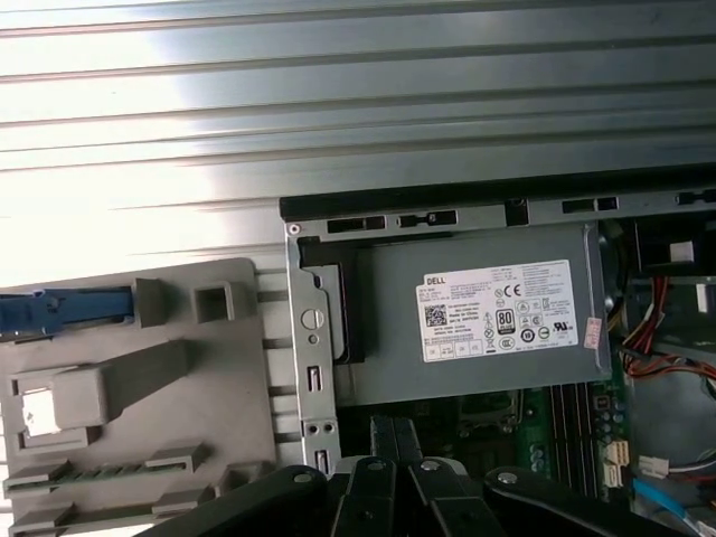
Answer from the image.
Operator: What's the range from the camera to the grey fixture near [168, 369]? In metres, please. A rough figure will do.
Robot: 0.33 metres
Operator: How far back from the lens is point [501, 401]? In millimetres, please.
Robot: 350 millimetres
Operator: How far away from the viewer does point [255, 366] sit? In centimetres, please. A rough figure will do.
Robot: 37 centimetres
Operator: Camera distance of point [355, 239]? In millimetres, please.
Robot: 208 millimetres
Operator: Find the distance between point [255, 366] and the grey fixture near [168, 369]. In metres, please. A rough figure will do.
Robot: 0.07 metres
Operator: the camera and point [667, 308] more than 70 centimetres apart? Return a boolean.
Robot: false
